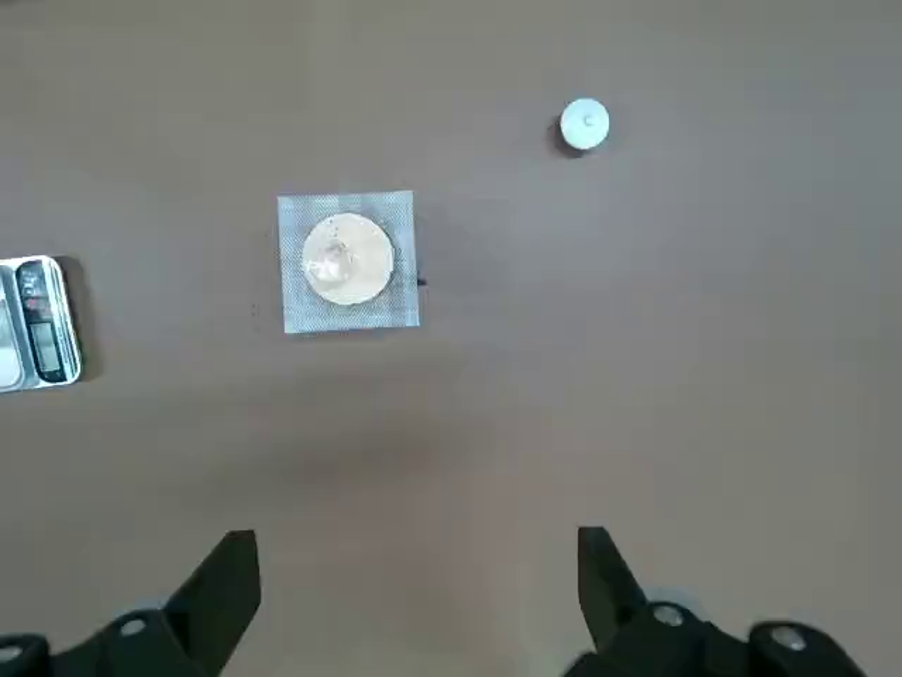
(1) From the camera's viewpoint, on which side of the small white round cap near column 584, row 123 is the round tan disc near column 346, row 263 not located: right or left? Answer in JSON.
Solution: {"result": "right"}
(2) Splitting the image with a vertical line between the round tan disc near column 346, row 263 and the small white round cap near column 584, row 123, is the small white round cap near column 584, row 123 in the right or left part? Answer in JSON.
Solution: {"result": "right"}
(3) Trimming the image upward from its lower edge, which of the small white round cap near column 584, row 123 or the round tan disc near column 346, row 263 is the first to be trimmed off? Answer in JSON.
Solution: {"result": "the round tan disc"}
